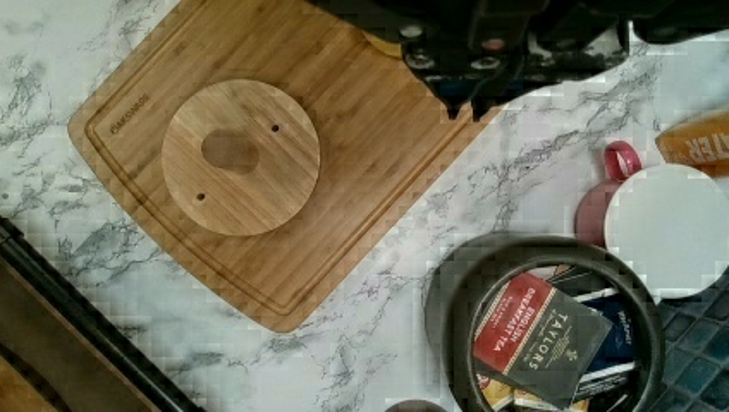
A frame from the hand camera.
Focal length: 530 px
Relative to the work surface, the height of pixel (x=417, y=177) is 1.9 cm.
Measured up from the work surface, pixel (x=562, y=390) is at 13.1 cm.
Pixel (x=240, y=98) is 4.5 cm above the work surface.
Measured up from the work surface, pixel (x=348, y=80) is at 2.1 cm.
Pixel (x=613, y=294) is 12.2 cm above the work surface.
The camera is 52.5 cm above the work surface.
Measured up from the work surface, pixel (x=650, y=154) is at 0.0 cm.
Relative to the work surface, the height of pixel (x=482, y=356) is 13.1 cm.
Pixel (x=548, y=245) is 13.1 cm above the work surface.
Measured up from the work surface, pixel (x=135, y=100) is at 2.0 cm.
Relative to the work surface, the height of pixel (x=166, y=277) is 0.0 cm.
